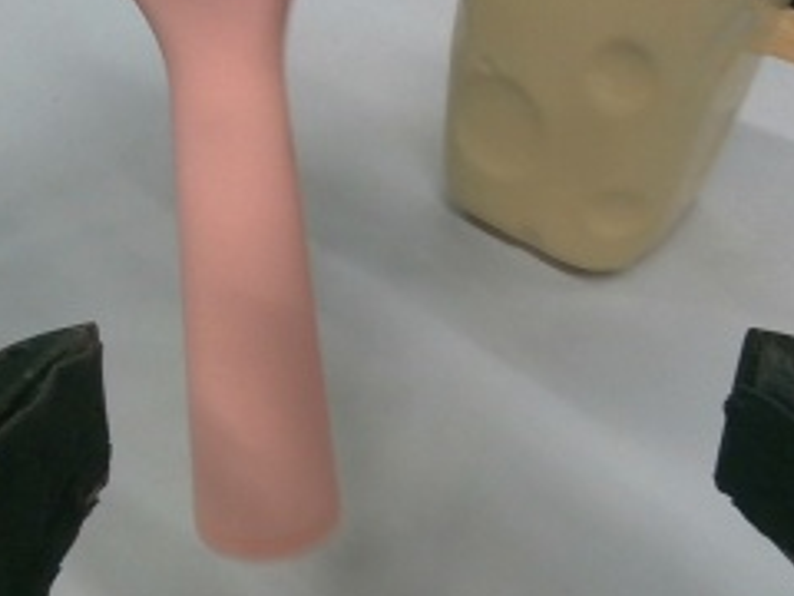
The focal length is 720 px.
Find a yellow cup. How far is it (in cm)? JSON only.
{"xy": [617, 18], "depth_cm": 18.4}
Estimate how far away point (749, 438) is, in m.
0.085
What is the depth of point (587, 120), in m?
0.207
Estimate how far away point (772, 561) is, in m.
0.190
